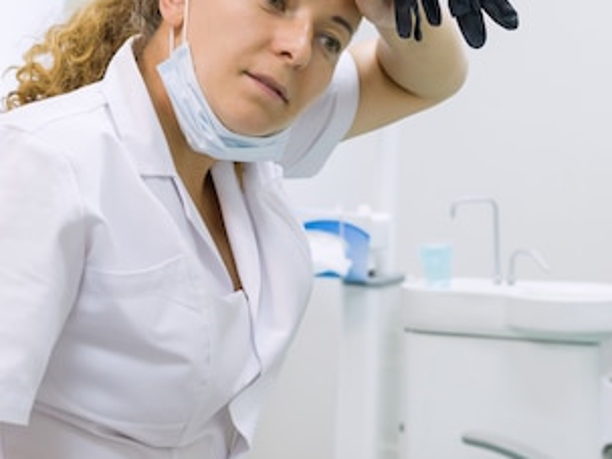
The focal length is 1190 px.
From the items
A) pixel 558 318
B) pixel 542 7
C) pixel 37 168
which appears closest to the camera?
pixel 37 168

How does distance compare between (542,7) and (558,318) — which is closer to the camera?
(558,318)

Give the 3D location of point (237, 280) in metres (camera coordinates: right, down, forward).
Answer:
(-0.07, 0.05, 1.16)

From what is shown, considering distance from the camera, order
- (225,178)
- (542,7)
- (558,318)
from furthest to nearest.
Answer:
1. (542,7)
2. (558,318)
3. (225,178)

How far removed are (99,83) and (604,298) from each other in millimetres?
1438

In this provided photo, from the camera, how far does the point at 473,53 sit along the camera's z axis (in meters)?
3.14

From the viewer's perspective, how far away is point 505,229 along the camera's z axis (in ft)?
10.1

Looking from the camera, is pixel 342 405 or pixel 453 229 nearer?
pixel 342 405

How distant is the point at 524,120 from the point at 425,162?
30 cm

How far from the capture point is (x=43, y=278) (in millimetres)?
900

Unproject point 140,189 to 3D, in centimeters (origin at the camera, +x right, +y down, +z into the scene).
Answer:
(-14, -3, 101)

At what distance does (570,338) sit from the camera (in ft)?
7.57

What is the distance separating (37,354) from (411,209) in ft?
7.78

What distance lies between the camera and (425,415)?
2453 mm

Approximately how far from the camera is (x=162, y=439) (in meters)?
1.05

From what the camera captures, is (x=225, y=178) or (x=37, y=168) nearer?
(x=37, y=168)

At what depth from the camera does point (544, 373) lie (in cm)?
233

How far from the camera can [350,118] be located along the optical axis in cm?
141

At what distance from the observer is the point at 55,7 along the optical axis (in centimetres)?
343

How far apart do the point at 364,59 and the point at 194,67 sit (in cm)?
39

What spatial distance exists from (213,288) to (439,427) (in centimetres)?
147

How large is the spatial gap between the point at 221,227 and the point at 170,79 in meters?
0.17

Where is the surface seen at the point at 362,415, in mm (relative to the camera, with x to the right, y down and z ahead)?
(116, 378, 2454)
